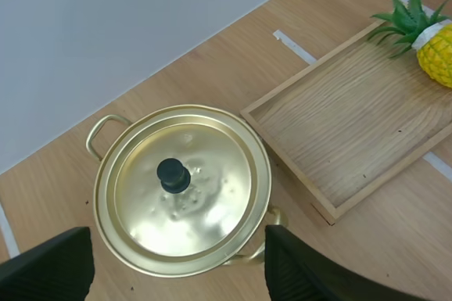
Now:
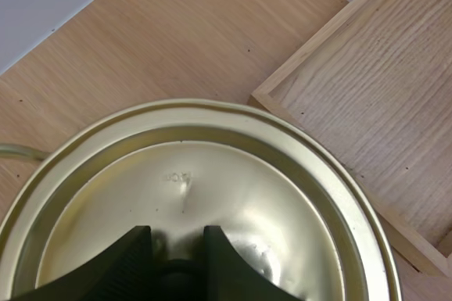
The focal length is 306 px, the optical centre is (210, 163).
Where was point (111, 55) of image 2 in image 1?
[173, 91]
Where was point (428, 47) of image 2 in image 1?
[357, 95]
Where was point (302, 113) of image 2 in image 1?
[270, 126]
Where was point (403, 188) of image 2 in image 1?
[324, 172]
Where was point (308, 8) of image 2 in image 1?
[288, 71]
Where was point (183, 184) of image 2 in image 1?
[185, 137]
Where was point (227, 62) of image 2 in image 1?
[235, 98]
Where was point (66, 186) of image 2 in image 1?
[137, 136]
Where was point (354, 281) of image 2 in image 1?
[253, 187]
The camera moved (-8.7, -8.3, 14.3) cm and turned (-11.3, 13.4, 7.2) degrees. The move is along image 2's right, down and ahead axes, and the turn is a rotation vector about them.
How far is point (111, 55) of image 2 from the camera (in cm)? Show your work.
Match in image 1: (173, 91)
Lens distortion: small
With the camera's turn undone = (173, 91) rotated by (11.3, -13.4, -7.2) degrees = (77, 27)
Parallax in x = 77 - 111 = -34 px
Pixels from centre = 77 - 210 = -133 px
Depth = (focal length * move right - pixels from centre * move ahead) / parallax = (306 * (-8.7) - (-133) * 14.3) / (-34) = (-2662.2 - (-1901.9)) / (-34) = -760.3 / (-34) = 22.4 cm
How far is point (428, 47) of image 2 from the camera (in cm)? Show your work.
Match in image 1: (357, 95)
Lens distortion: small
With the camera's turn undone = (357, 95) rotated by (11.3, -13.4, -7.2) degrees = (270, 22)
Parallax in x = 270 - 428 = -158 px
Pixels from centre = 270 - 210 = 60 px
Depth = (focal length * move right - pixels from centre * move ahead) / parallax = (306 * (-8.7) - 60 * 14.3) / (-158) = (-2662.2 - 858) / (-158) = -3520.2 / (-158) = 22.3 cm
